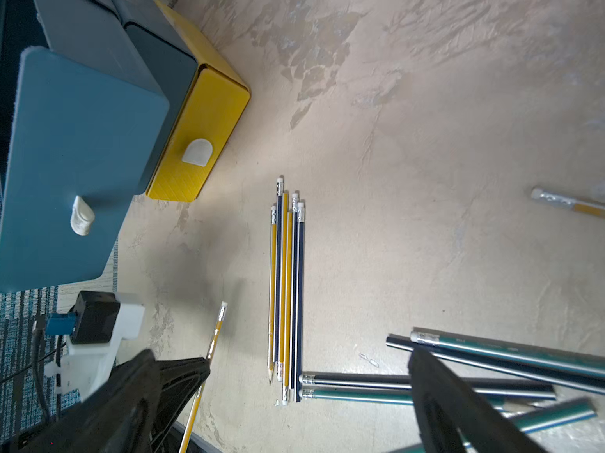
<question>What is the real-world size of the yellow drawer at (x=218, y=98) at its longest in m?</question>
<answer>I make the yellow drawer at (x=218, y=98) about 0.178 metres.</answer>
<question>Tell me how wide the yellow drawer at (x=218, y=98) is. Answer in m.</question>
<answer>Around 0.066 metres across.</answer>
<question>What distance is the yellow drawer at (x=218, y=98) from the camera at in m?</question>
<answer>0.315 metres.</answer>
